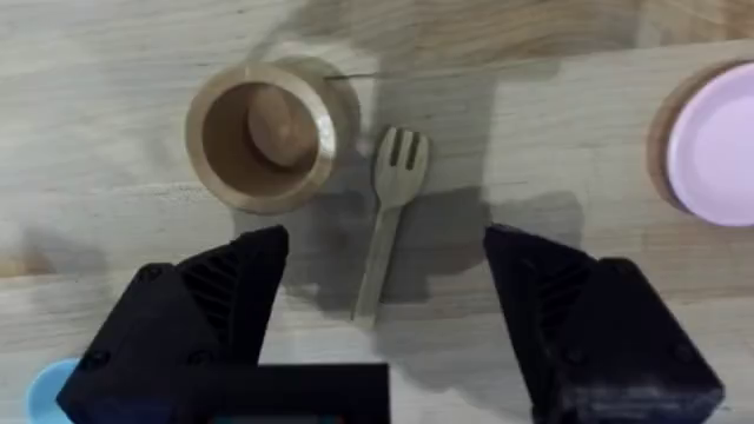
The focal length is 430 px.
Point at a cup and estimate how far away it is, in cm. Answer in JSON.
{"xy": [262, 133], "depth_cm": 21.0}
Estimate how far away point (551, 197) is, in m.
0.23
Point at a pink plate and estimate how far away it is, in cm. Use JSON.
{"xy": [713, 159], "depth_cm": 21.6}
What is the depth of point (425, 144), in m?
0.22
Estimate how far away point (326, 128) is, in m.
0.16
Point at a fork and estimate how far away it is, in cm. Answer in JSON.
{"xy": [387, 218], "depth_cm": 22.9}
